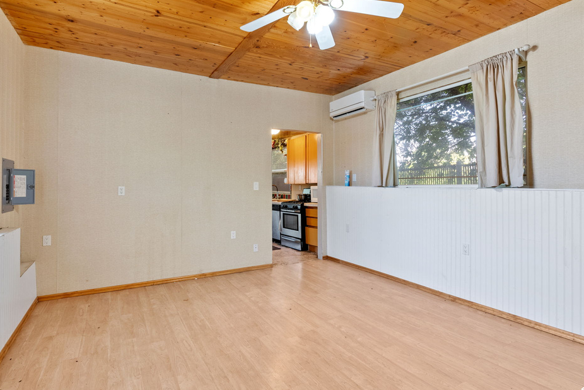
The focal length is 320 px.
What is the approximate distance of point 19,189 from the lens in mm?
2634

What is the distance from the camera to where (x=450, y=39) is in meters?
3.07

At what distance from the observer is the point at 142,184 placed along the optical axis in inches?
141

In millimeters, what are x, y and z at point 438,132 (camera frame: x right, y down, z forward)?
(1621, -698, 3535)

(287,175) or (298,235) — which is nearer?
(298,235)

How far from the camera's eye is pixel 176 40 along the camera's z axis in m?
2.97

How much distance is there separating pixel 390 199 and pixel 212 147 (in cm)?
230

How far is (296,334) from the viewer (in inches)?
95.7

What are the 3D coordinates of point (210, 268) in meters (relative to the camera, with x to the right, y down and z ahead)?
(-1.04, 0.94, 4.01)

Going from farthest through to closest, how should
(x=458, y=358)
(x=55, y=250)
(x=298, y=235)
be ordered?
(x=298, y=235)
(x=55, y=250)
(x=458, y=358)

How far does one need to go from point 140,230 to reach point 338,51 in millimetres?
2932

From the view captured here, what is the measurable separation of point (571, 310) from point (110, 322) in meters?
3.59

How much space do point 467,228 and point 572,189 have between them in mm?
844

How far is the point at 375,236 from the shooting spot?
160 inches

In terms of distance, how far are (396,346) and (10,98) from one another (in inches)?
145

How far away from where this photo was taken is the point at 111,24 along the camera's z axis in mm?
2656

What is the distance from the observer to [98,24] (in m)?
2.67

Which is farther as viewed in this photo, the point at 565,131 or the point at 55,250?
the point at 55,250

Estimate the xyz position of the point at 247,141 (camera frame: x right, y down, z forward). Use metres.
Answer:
(-0.60, -0.73, 4.25)

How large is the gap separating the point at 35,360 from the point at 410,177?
3.88 metres

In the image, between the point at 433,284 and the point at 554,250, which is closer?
the point at 554,250

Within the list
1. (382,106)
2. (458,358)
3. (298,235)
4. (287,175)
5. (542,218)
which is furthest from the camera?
(287,175)

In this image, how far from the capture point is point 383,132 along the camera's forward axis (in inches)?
158
